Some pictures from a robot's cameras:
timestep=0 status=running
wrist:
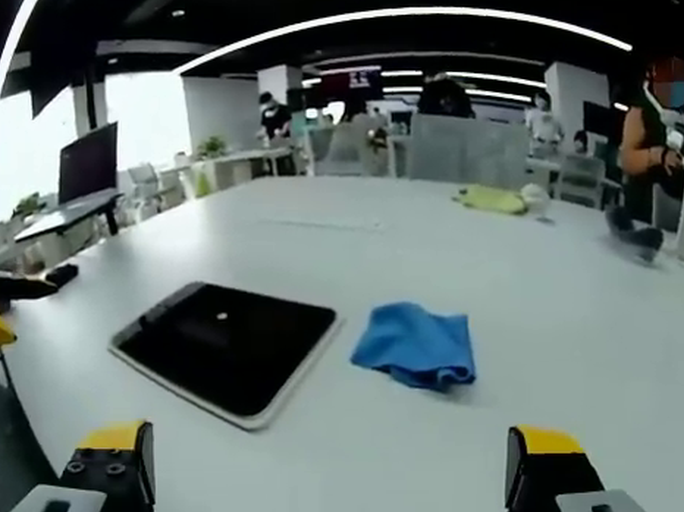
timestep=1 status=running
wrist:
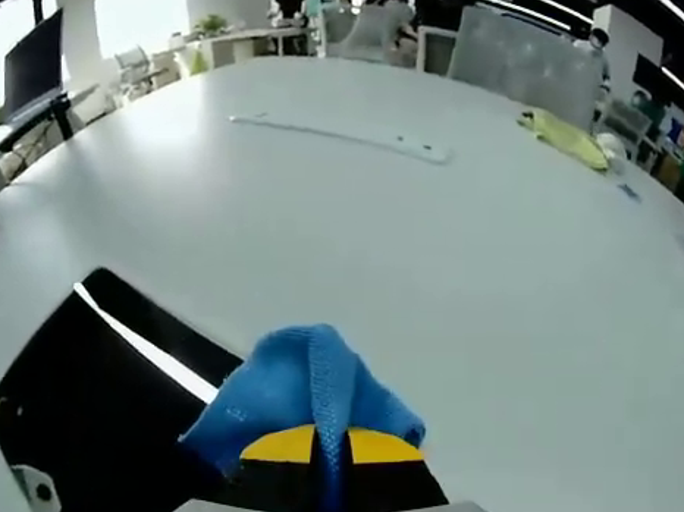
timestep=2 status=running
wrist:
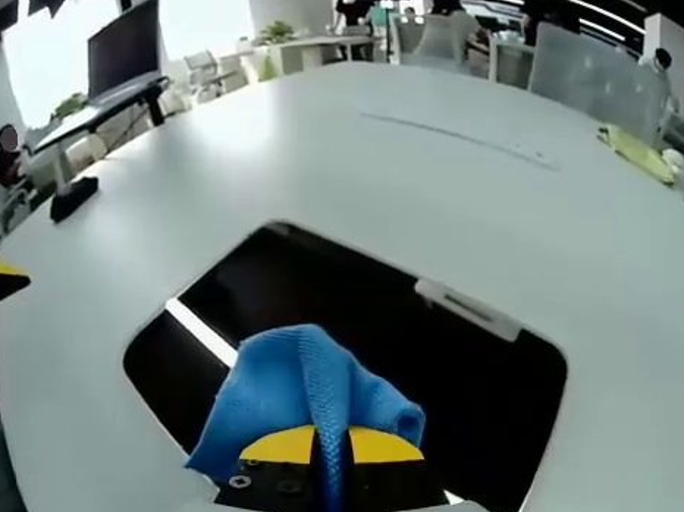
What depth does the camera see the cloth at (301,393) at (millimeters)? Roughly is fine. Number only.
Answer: 115
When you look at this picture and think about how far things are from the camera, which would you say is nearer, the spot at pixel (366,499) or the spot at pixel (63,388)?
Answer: spot at pixel (366,499)
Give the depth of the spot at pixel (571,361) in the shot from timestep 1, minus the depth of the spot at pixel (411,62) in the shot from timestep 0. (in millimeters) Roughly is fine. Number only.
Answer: -5079
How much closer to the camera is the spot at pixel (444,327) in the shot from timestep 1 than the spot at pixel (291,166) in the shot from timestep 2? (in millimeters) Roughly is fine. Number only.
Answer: 151
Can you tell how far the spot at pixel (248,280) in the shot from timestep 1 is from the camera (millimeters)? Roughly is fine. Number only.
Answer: 188
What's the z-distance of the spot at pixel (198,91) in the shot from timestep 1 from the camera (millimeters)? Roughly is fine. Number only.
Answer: 566
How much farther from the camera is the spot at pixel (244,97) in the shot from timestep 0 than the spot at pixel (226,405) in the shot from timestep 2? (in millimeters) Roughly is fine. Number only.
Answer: 6160
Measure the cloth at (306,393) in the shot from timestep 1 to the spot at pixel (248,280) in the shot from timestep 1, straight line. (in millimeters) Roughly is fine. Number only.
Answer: 93
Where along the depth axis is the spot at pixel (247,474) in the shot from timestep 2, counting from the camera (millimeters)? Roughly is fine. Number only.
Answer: 68
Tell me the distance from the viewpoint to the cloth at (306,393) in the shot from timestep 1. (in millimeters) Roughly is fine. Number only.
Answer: 116
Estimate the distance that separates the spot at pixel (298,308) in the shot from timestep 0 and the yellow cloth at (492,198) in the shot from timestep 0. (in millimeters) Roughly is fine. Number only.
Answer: 691
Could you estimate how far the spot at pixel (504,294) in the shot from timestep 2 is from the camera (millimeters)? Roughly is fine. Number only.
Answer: 180
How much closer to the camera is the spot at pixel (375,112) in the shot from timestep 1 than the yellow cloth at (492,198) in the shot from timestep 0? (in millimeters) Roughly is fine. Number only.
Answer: 356
